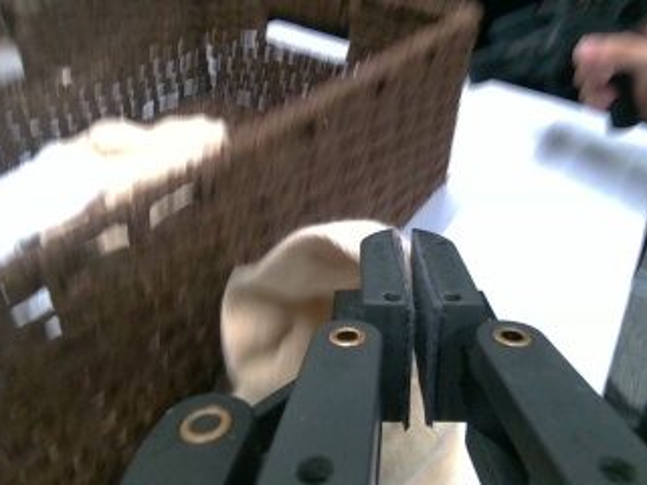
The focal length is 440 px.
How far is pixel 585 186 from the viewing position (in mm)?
336

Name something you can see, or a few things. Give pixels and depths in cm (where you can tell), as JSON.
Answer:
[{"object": "sock", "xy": [284, 304]}, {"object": "basket wall", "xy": [334, 152], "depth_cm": 18.8}]

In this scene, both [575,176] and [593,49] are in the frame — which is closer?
[593,49]

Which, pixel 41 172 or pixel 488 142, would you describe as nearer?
pixel 41 172

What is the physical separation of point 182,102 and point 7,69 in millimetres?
137

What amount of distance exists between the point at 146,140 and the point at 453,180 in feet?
0.760

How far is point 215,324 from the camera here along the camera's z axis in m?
0.170

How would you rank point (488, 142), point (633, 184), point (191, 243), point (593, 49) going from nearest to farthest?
point (191, 243) → point (593, 49) → point (633, 184) → point (488, 142)

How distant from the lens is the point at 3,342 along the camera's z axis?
0.109 metres

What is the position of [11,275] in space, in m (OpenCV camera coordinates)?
(-0.070, 0.007, 0.104)

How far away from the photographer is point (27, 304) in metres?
0.109

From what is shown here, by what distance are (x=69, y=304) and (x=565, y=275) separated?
26.6cm

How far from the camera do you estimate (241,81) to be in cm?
40.3

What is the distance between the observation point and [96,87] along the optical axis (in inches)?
13.88

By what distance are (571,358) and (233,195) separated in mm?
197

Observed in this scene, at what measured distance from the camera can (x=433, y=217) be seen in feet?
1.022

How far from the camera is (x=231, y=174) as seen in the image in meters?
0.144

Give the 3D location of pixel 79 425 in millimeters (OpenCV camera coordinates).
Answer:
(-73, 55, 138)
